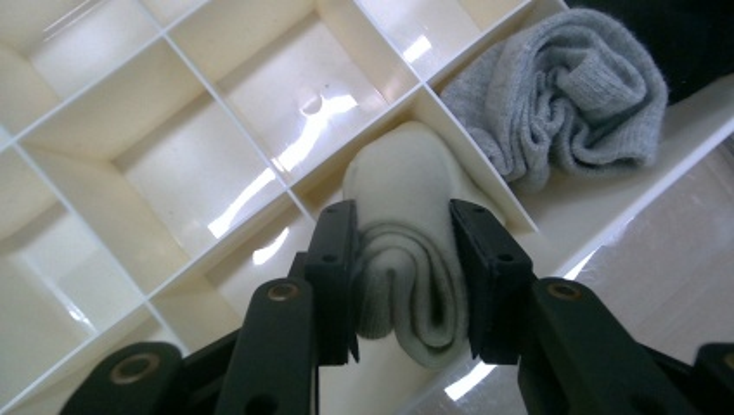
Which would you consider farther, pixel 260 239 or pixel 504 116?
pixel 260 239

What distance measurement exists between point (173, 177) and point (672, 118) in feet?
0.624

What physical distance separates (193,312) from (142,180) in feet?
0.216

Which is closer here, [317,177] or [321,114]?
[317,177]

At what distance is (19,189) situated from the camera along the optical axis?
13.6 centimetres

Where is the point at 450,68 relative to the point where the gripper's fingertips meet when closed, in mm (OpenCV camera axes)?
(20, -57, 19)

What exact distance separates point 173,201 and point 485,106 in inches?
5.31

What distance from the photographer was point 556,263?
10.3 centimetres

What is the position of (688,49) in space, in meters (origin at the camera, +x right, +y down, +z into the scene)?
(0.089, -0.044, 0.103)

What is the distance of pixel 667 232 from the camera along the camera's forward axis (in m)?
0.184

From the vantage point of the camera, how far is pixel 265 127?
0.167m

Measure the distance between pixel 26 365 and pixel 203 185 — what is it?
10.8 cm

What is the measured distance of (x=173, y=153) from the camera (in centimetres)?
16.3

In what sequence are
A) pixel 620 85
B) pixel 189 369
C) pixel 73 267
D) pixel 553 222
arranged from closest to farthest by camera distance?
pixel 189 369 < pixel 620 85 < pixel 553 222 < pixel 73 267

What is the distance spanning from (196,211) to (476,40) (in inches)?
5.19

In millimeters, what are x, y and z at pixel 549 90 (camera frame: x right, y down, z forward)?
(58, -37, 119)

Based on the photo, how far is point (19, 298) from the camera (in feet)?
0.525

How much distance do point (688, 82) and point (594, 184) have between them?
37mm

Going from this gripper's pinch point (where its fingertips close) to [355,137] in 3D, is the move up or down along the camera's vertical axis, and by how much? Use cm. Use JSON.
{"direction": "up", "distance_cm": 2.8}

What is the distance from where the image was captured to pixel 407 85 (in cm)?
13.7

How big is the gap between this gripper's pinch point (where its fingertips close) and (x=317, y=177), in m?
0.044

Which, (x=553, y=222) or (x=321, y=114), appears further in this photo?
(x=321, y=114)

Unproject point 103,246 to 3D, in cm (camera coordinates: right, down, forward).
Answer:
(-8.3, 1.2, 11.7)

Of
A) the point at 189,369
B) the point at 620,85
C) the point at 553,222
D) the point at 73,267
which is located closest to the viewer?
the point at 189,369

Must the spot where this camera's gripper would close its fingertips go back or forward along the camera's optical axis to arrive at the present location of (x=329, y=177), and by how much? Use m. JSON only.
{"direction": "forward", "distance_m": 0.051}

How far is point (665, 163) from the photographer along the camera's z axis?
0.347ft

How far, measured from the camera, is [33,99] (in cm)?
14.1
